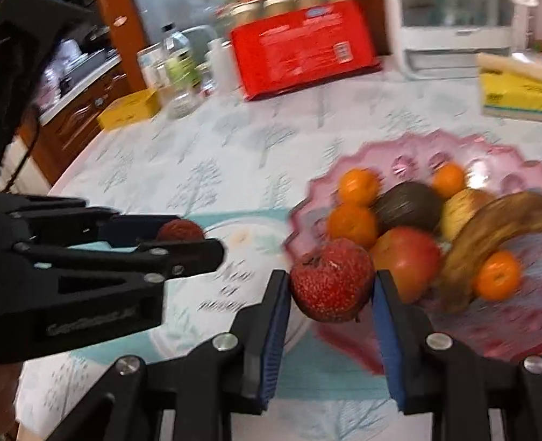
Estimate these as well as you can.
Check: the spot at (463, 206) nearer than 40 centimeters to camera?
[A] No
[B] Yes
[B]

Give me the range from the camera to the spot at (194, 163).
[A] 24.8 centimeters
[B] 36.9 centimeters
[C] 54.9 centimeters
[C]

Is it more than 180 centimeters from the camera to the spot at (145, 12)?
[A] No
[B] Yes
[A]

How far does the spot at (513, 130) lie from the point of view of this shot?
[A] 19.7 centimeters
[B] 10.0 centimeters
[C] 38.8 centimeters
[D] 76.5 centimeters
[C]

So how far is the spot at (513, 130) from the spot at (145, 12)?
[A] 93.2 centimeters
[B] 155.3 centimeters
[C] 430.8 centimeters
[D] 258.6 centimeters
[A]

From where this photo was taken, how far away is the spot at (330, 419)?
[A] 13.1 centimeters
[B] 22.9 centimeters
[B]

